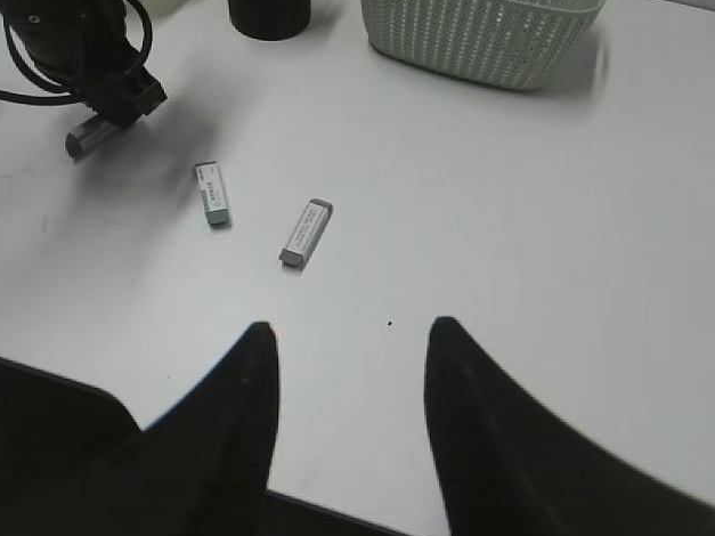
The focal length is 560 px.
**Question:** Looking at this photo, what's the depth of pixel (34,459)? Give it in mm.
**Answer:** 303 mm, roughly.

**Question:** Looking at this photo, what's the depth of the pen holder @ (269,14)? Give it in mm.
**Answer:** 483 mm, roughly.

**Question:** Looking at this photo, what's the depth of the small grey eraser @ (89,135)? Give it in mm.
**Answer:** 401 mm, roughly.

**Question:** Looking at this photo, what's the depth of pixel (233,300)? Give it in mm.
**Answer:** 360 mm, roughly.

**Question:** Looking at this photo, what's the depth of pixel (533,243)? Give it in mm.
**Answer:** 398 mm, roughly.

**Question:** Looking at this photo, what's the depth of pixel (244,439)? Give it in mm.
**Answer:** 88 mm, roughly.

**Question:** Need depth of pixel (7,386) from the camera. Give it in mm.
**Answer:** That's 323 mm.

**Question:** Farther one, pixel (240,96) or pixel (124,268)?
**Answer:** Pixel (240,96) is farther.

